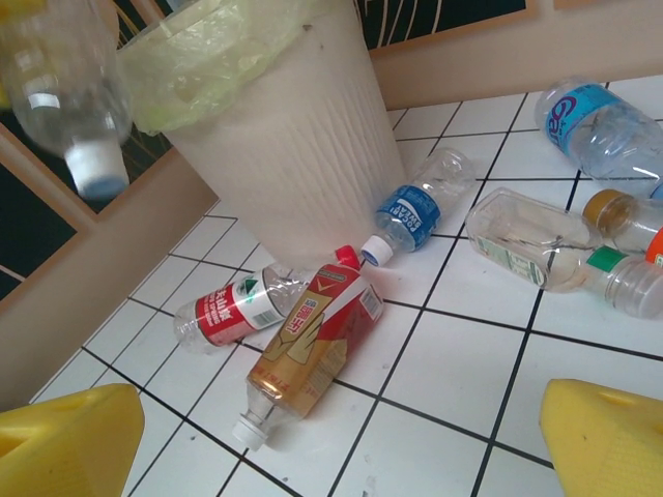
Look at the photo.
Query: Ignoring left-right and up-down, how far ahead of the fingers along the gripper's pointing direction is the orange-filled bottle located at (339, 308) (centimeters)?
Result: About 24.6 cm.
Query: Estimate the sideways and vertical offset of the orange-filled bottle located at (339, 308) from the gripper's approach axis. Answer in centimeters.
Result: Right by 0.4 cm; down by 14.0 cm.
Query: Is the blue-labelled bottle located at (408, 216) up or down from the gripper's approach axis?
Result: Down.
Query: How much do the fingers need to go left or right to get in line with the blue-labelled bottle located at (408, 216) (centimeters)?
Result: Right by 7.8 cm.
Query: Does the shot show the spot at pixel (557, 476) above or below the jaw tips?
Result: Below.
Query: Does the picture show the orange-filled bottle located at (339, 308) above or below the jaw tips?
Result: Above.
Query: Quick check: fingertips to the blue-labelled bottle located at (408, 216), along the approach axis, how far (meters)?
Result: About 0.336 m.
